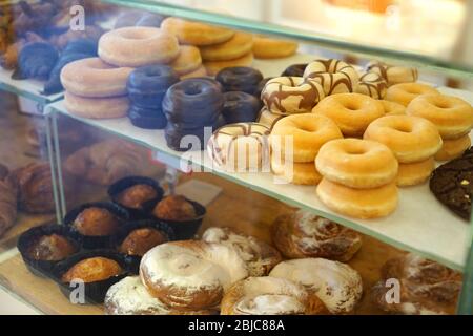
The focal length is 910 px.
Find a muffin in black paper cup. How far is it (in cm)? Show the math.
Position in the image: (94, 287)
Endpoints: (59, 286), (130, 265)
Apparent size = √((130 − 59)² + (286 − 265)²) = 74 px
Physical size ≈ 8.5 cm
Depth = focal length × physical size / apparent size = 910 × 8.5 / 74 = 104.5 cm
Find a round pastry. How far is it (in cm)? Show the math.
Position in the image: (138, 300)
Endpoints: (106, 294), (213, 313)
Apparent size = √((213 − 106)² + (313 − 294)²) = 109 px
Physical size ≈ 11.9 cm
Depth = focal length × physical size / apparent size = 910 × 11.9 / 109 = 99.3 cm
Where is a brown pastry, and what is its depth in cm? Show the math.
Position in the image: (313, 237)
Endpoints: (271, 229), (361, 246)
Apparent size = √((361 − 271)² + (246 − 229)²) = 92 px
Physical size ≈ 11.1 cm
Depth = focal length × physical size / apparent size = 910 × 11.1 / 92 = 109.8 cm
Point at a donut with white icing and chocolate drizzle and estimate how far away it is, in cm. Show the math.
Position in the image: (291, 95)
Endpoints: (261, 96), (324, 95)
Apparent size = √((324 − 261)² + (96 − 95)²) = 63 px
Physical size ≈ 6.8 cm
Depth = focal length × physical size / apparent size = 910 × 6.8 / 63 = 98.2 cm
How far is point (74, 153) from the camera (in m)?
1.336
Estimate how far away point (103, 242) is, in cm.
113.7
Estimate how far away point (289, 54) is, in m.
1.195
